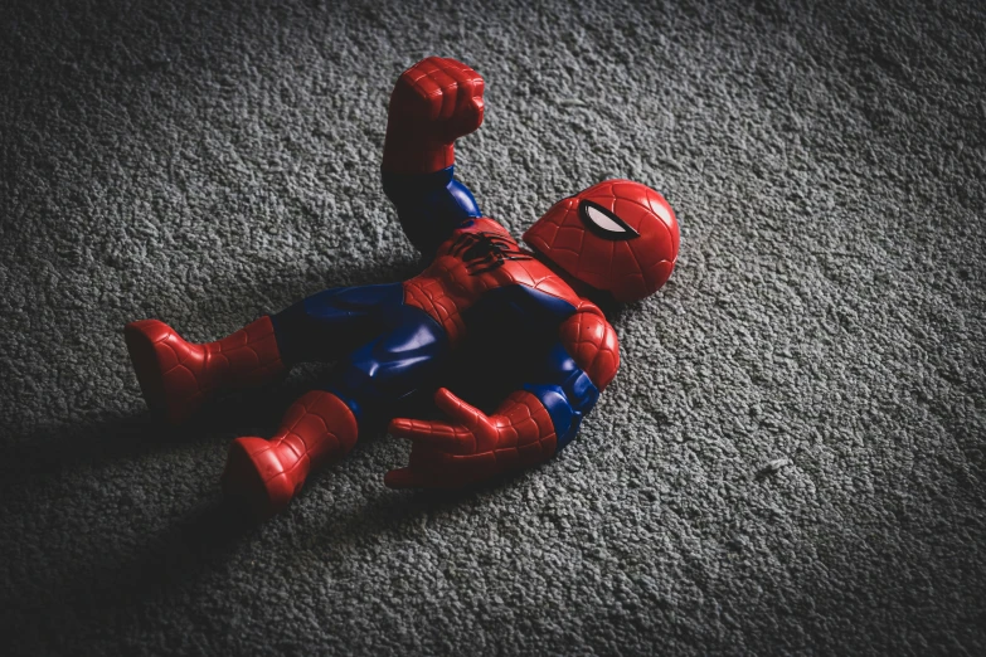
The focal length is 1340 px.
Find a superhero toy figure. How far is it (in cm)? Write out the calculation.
Position in the image: (435, 322)
Edge pixels: (170, 421), (665, 202)
Apparent span = sqrt((665 - 170)^2 + (421 - 202)^2) = 541 px
Physical span: about 24.5 cm
Distance = focal length * physical span / apparent span = 1340 * 24.5 / 541 = 60.7 cm
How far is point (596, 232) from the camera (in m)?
0.620
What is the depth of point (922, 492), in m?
0.620
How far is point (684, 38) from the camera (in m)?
0.778
